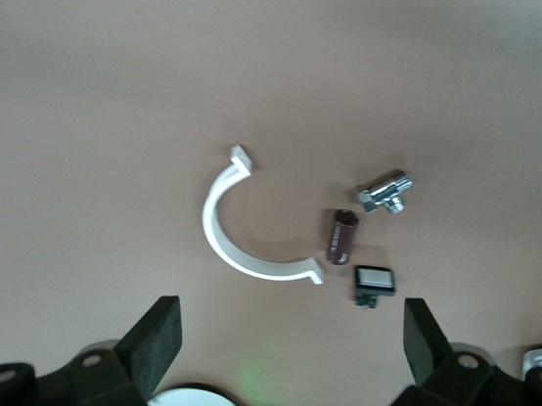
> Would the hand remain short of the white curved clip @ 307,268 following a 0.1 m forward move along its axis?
yes
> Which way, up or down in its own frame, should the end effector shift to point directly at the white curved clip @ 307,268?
down
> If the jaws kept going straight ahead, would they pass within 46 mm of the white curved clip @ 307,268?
no
